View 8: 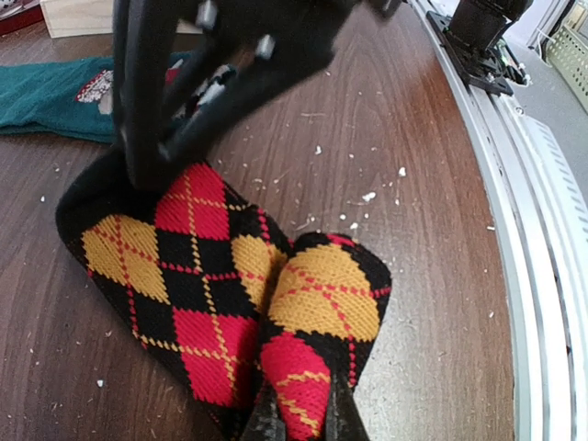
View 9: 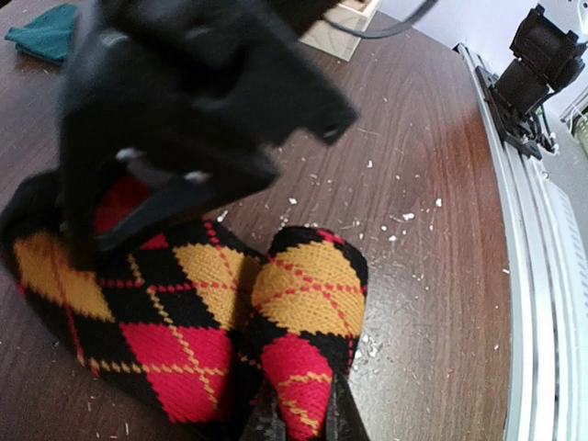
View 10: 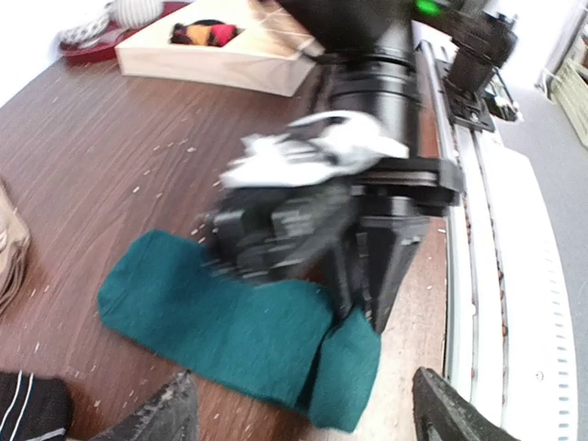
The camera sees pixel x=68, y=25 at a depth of 39.9 cm.
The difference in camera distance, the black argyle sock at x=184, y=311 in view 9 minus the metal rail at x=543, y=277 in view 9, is -9.1 cm.
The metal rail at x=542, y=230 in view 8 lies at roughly 17.9 cm from the camera.
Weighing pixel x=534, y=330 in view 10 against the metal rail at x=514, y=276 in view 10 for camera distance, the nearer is pixel x=534, y=330 in view 10.
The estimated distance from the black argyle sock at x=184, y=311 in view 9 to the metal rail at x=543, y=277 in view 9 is 24.6 cm.
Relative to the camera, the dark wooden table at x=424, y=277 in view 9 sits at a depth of 15.6 cm.
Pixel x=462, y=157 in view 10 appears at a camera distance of 30.8 cm.
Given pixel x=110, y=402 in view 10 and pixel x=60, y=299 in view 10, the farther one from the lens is pixel x=60, y=299 in view 10.
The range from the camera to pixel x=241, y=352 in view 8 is 10.0 cm.
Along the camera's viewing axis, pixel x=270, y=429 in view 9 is 6.2 cm out.
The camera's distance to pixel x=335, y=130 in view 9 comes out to 7.9 cm.
